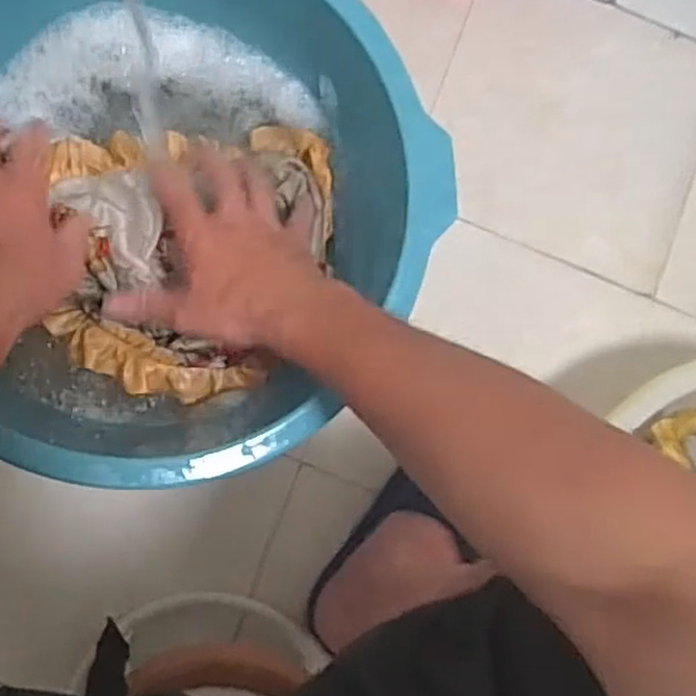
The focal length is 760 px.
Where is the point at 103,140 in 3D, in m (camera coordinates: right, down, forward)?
(-0.203, -0.173, 0.592)

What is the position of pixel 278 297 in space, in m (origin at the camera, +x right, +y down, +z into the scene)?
(-0.046, -0.032, 0.468)

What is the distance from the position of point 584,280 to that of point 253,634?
1.586 feet

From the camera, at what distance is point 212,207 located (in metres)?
0.534

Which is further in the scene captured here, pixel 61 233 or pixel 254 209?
pixel 254 209

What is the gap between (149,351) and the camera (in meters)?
0.573

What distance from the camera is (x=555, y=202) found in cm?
86.1

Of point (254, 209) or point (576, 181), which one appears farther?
point (576, 181)

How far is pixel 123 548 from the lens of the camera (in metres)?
0.725

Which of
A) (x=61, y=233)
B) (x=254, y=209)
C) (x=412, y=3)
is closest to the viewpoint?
(x=61, y=233)

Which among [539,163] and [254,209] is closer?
[254,209]

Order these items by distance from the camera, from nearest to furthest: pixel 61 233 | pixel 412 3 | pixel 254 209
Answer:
pixel 61 233, pixel 254 209, pixel 412 3

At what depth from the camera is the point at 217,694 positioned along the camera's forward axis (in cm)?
55.2

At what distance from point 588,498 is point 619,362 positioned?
0.582 metres

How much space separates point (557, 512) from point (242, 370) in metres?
0.328

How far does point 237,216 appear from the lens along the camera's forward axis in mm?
527

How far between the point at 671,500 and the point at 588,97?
0.633 meters

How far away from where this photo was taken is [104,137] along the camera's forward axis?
0.593 m

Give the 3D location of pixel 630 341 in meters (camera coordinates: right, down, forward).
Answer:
(0.277, -0.011, 0.866)

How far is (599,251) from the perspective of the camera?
2.872ft

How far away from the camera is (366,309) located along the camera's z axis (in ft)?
1.488

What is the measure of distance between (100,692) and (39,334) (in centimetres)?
26.6

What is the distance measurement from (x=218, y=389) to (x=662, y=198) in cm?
53.4
